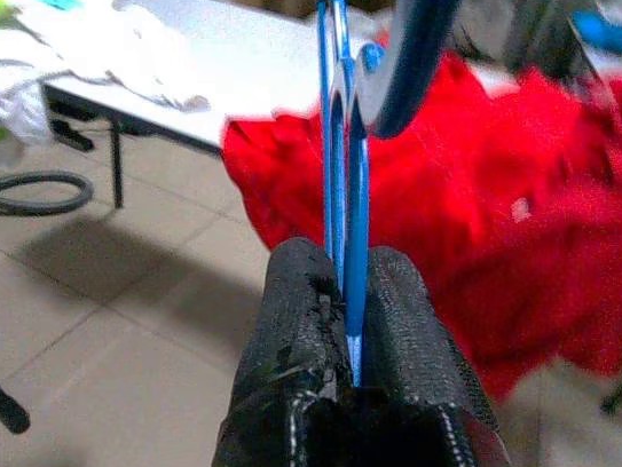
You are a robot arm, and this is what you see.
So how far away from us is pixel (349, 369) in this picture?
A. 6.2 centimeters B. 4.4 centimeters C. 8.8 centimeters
A.

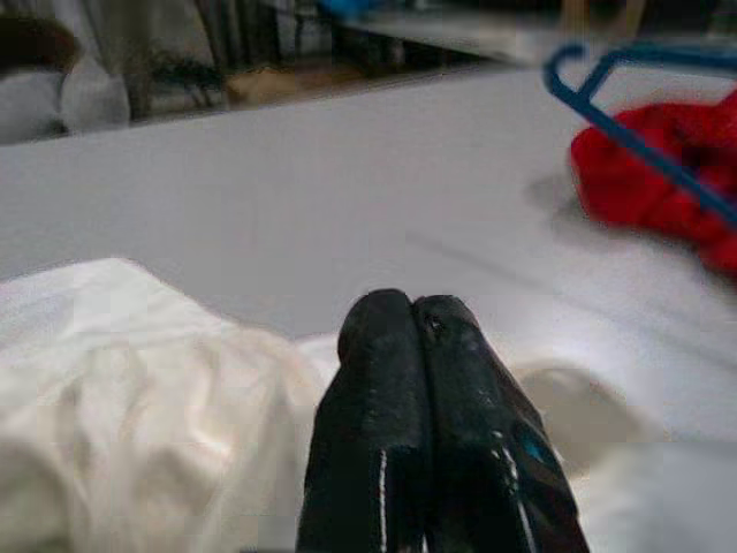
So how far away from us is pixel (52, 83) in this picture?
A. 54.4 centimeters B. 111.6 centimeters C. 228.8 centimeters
B.

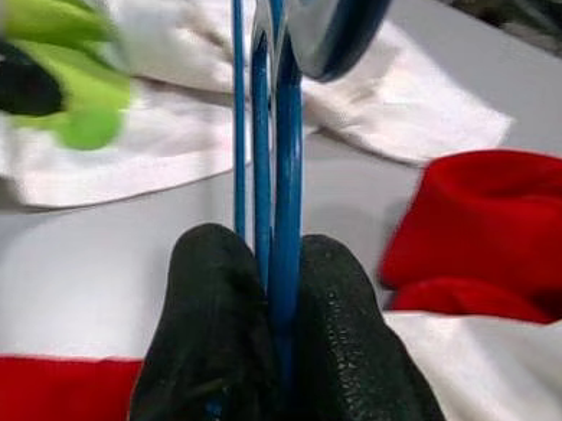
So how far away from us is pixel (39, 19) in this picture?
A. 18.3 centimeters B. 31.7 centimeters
B.

